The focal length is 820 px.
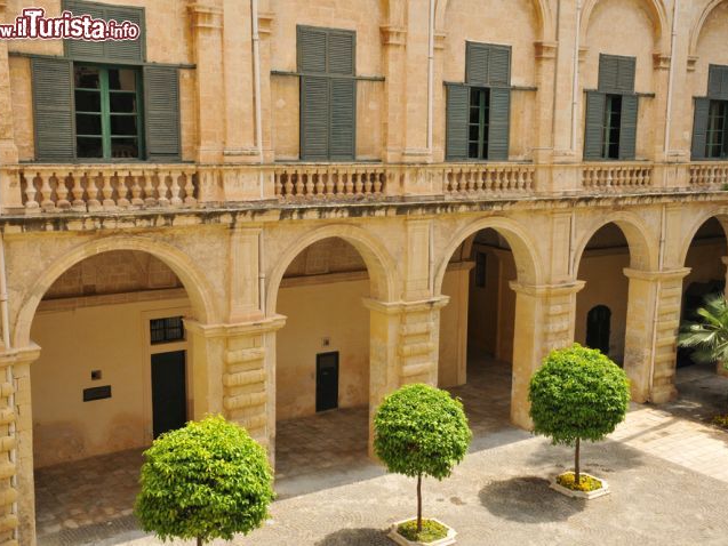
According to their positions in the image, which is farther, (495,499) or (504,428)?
(504,428)

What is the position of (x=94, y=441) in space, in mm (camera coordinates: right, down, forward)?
(-6498, 4063, 19783)

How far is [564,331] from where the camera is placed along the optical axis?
22.0m

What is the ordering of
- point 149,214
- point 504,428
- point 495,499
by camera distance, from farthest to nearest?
point 504,428
point 495,499
point 149,214

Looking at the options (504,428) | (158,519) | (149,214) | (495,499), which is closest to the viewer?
(158,519)

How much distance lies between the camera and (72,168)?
14365mm

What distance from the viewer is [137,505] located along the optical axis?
13055 mm

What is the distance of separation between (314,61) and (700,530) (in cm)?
1253

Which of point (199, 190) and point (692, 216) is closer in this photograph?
point (199, 190)

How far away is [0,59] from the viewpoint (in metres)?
13.7

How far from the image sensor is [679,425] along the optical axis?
23.0 metres

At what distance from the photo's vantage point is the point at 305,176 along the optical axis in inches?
685

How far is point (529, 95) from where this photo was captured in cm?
2081

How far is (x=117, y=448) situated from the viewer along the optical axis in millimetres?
20134

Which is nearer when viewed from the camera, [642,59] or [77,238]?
[77,238]

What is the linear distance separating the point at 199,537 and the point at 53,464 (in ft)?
26.1

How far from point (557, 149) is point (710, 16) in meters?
7.64

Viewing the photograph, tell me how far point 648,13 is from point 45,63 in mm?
16346

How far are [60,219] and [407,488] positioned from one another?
940 centimetres

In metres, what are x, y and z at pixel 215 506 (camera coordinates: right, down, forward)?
(-2.27, 3.57, 12.49)

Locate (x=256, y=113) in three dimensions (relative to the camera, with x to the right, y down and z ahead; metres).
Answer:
(-2.16, -3.20, 16.42)

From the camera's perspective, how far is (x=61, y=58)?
14.5 m

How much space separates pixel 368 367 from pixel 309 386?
2.11 m
